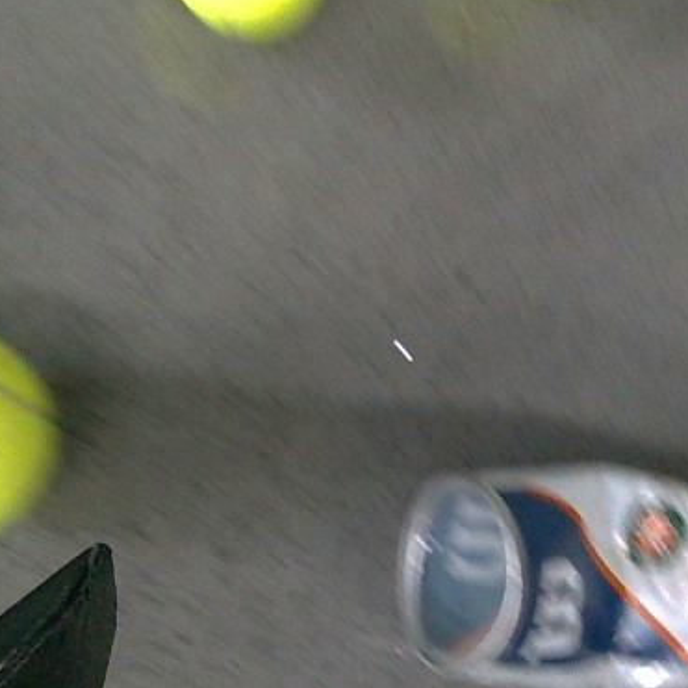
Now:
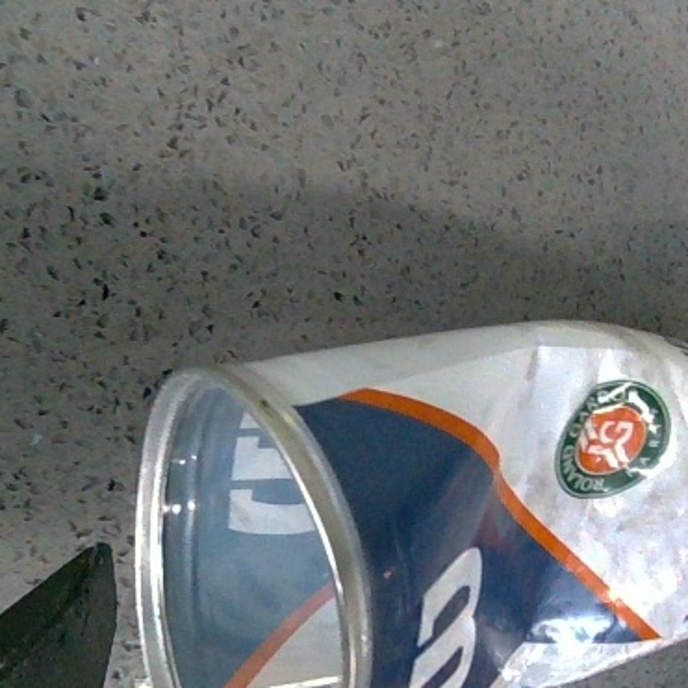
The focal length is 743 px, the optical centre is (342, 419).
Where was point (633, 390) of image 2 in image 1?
[663, 506]
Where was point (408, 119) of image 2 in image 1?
[547, 375]
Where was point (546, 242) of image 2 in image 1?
[629, 441]
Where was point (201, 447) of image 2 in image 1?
[439, 519]
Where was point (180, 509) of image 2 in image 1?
[425, 550]
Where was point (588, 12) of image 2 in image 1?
[655, 315]
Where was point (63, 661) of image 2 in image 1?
on the gripper
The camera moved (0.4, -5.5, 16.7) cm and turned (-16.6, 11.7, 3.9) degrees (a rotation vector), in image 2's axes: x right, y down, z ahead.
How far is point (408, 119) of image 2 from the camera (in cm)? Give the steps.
In image 1: (547, 375)
Lens distortion: small
Corrected for the turn = (547, 375) rotated by (16.6, -11.7, -3.9) degrees = (386, 144)
Shift in y = 144 - 119 = 25 px
Pixels from centre = 144 - 419 = -275 px
Depth = (focal length × move down - pixels from centre × move ahead) / shift = (743 × (-5.5) - (-275) × 16.7) / 25 = (-4086.5 - (-4592.5)) / 25 = 506 / 25 = 20.2 cm
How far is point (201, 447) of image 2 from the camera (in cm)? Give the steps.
In image 1: (439, 519)
Lens distortion: small
Corrected for the turn = (439, 519) rotated by (16.6, -11.7, -3.9) degrees = (285, 300)
Shift in y = 300 - 447 = -147 px
Pixels from centre = 300 - 419 = -119 px
Depth = (focal length × move down - pixels from centre × move ahead) / shift = (743 × (-5.5) - (-119) × 16.7) / (-147) = (-4086.5 - (-1987.3)) / (-147) = -2099.2 / (-147) = 14.3 cm
